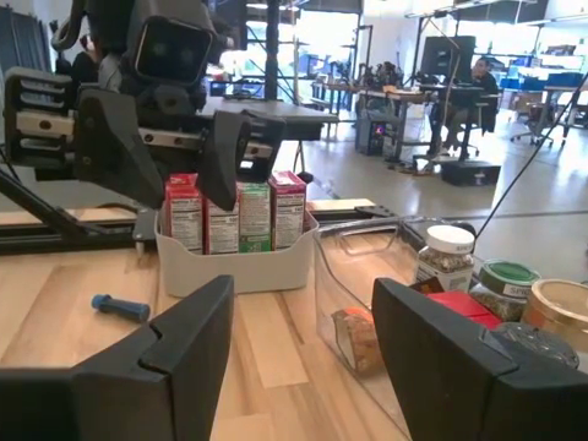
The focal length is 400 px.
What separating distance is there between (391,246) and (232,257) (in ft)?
0.95

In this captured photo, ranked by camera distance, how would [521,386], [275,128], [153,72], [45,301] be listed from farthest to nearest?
[45,301]
[275,128]
[153,72]
[521,386]

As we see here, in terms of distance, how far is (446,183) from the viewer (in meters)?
3.98

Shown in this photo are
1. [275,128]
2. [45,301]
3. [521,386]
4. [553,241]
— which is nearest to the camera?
[521,386]

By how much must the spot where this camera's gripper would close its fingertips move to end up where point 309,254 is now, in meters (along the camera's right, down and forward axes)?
(0.013, 0.022, 0.380)

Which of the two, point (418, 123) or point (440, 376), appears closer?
point (440, 376)

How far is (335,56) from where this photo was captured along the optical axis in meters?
4.61

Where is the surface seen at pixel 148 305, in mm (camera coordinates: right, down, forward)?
(-157, 92, 420)

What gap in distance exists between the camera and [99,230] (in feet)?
1.86

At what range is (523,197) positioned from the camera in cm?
366.3

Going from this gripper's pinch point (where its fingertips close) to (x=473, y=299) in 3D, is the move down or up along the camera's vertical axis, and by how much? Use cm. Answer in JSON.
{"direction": "down", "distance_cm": 4.7}

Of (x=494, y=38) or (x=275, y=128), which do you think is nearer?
(x=275, y=128)

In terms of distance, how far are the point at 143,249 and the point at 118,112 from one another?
37.9 cm

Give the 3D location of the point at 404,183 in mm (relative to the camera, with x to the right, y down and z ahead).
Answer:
(1053, -357, 3871)

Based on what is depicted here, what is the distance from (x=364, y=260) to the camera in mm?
588

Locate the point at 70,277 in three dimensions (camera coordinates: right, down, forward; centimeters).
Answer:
(-28.6, 7.3, 49.1)

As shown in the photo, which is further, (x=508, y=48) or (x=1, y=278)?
(x=508, y=48)

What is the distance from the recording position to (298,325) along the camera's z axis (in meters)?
0.43

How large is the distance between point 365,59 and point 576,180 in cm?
257.1

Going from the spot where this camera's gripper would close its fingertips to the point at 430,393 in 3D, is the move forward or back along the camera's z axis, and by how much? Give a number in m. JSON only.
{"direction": "back", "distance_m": 0.033}

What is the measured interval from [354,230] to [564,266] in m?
2.33

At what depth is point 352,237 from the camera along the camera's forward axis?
26.21 inches

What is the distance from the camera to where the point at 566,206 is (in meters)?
3.48

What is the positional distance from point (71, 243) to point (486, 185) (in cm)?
403.8

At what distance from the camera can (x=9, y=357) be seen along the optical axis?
352 mm

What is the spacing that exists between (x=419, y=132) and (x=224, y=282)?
4774 millimetres

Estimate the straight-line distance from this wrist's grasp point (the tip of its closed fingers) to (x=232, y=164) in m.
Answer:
0.15
